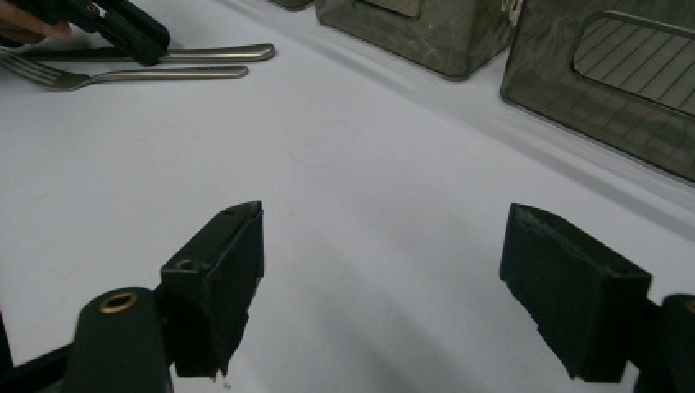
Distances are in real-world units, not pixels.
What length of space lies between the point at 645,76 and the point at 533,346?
7.53 inches

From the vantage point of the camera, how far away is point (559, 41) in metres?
0.173

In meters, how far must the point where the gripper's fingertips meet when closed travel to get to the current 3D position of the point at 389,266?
0.047

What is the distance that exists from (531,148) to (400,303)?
0.364 ft

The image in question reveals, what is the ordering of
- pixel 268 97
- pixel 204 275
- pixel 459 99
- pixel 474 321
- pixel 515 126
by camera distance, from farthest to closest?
pixel 268 97, pixel 459 99, pixel 515 126, pixel 474 321, pixel 204 275

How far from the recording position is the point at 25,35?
0.868 feet

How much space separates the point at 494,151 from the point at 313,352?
0.438 ft

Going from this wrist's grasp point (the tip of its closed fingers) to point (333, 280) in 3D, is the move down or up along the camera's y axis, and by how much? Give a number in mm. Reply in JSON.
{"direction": "down", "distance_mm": 29}

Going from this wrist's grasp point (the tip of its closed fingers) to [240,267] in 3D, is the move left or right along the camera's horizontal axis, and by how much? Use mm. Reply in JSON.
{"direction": "left", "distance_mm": 33}

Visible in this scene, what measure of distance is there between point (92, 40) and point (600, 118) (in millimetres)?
406

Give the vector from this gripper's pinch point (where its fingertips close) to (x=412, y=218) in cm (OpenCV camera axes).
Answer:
(2.2, 0.4, 5.4)

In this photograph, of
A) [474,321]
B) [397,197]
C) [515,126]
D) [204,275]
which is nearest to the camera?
[204,275]

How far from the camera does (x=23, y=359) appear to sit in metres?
0.140

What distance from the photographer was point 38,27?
0.246 meters

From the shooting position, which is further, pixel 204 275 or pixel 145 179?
pixel 145 179

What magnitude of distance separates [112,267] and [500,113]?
0.219 m

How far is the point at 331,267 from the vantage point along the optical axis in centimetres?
15.5

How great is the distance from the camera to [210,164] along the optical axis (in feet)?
0.672

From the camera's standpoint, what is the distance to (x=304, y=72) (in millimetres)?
255

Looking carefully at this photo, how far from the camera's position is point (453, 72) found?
8.94 inches

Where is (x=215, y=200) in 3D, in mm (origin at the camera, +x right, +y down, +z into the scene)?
(-69, 2, 187)

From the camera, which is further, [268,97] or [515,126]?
[268,97]

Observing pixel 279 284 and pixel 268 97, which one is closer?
pixel 279 284

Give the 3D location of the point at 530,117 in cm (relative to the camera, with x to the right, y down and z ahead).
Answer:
(10.4, -4.5, 20.2)

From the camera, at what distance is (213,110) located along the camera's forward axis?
0.782ft

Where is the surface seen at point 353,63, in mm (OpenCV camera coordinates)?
(4, -96, 256)

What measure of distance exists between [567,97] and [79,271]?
0.845 feet
